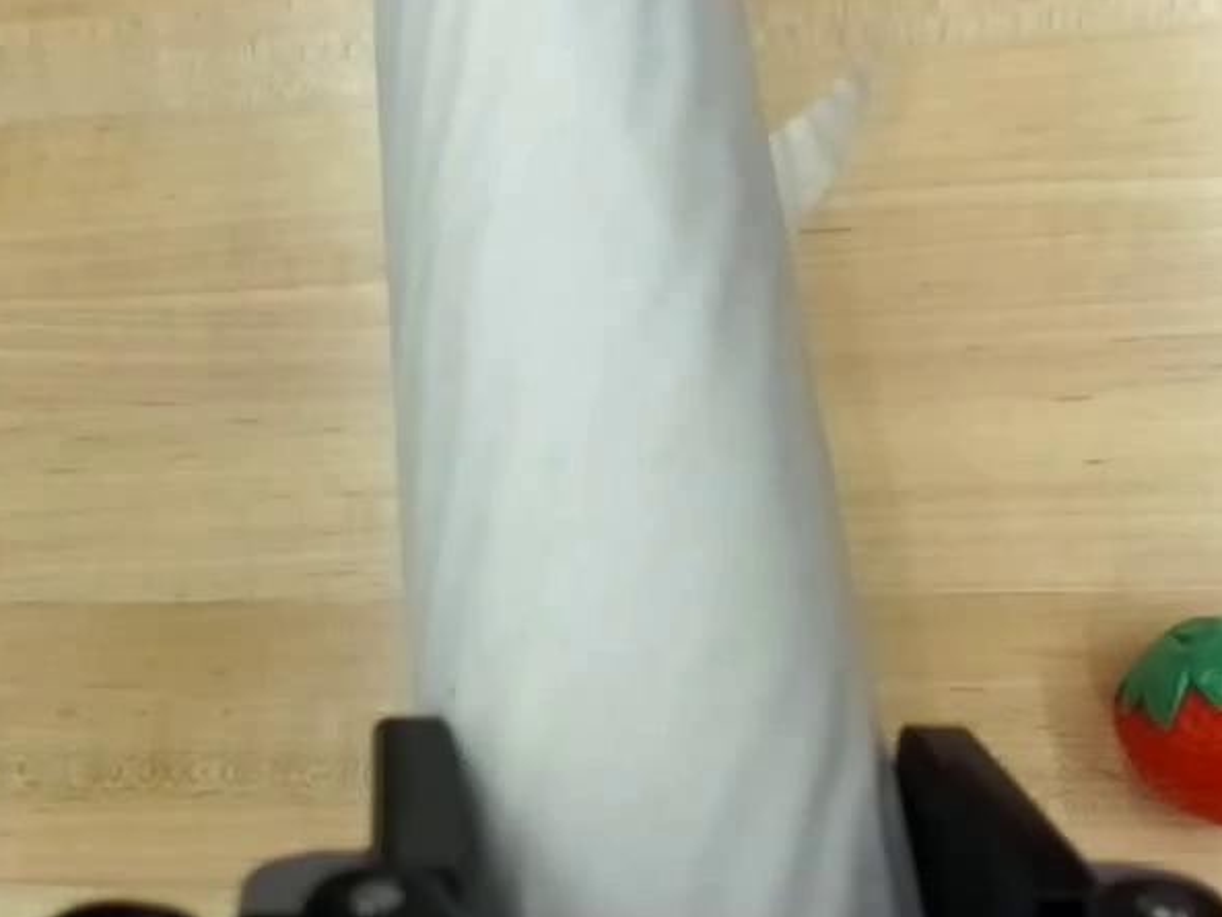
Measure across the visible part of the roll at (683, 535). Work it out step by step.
True size ~ 4.7 cm
Opposite edges: (405, 564), (837, 519)
Apparent size = sqrt((837 - 405)**2 + (564 - 519)**2) = 434 px
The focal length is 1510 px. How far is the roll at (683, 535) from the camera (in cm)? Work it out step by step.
Distance from the camera = focal length * true size / apparent size = 1510 * 4.7 / 434 = 16.4 cm
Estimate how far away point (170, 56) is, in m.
0.399
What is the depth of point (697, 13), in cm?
17.7
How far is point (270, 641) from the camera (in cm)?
40.4
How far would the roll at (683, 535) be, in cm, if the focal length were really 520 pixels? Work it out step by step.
Distance from the camera = focal length * true size / apparent size = 520 * 4.7 / 434 = 5.6 cm
